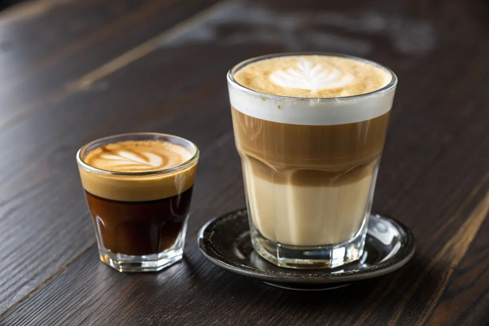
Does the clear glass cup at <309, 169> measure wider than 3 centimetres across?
Yes.
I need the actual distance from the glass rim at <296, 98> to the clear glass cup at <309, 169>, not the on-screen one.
4.3 centimetres.
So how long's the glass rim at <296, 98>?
8.9 centimetres.
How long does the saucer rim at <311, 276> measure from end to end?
10.3 centimetres.
